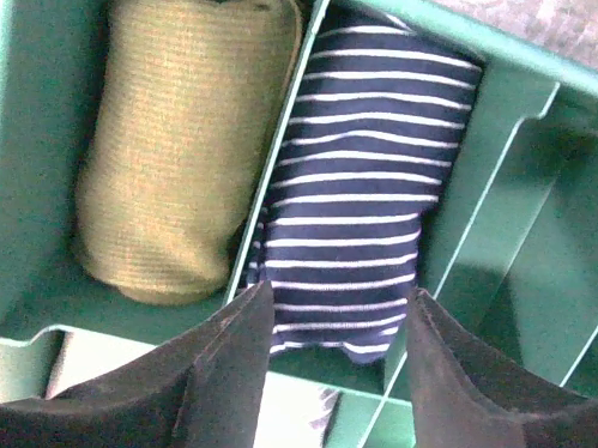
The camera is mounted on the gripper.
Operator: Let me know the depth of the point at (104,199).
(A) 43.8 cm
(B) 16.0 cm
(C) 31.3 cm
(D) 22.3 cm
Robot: (B) 16.0 cm
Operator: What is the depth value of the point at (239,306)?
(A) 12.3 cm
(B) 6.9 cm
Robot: (A) 12.3 cm
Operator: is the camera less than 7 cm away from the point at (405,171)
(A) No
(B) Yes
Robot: (A) No
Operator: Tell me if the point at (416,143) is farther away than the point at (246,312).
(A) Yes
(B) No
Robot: (A) Yes
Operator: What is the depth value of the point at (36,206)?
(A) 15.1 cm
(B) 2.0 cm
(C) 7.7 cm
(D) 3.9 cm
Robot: (A) 15.1 cm
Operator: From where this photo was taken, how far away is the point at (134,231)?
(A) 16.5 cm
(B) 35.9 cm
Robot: (A) 16.5 cm
